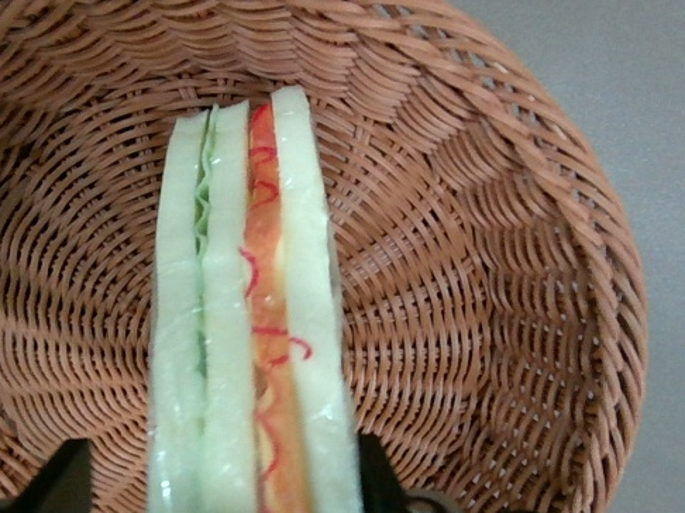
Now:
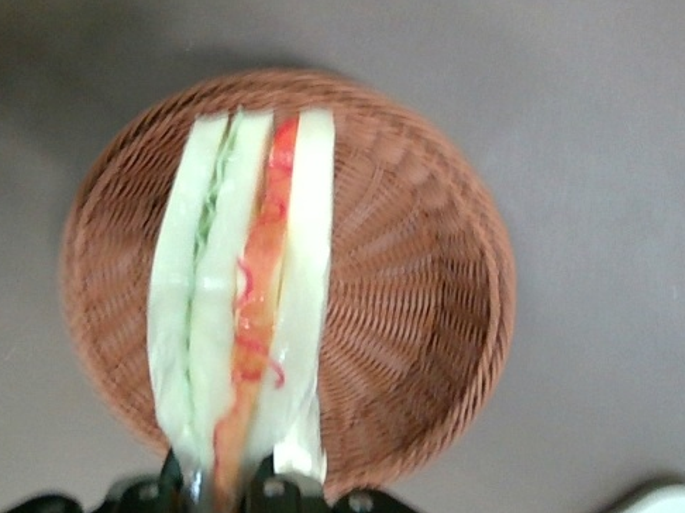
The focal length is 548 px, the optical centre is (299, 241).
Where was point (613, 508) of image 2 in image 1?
out of view
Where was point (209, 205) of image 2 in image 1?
moved
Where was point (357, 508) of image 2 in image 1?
on the gripper
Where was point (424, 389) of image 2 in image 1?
[478, 487]
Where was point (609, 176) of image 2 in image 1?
out of view
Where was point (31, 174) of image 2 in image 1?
out of view
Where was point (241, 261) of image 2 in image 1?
moved
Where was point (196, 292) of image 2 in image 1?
moved
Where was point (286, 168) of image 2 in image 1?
moved
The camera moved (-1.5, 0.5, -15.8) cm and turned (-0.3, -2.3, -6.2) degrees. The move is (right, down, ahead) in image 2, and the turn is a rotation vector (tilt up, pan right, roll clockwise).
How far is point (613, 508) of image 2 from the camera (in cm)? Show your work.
Match in image 1: out of view, so can't triangulate
Estimated depth ≈ 42.9 cm
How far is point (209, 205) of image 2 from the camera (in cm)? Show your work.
Match in image 1: it moved, so can't triangulate
Estimated depth ≈ 16.0 cm
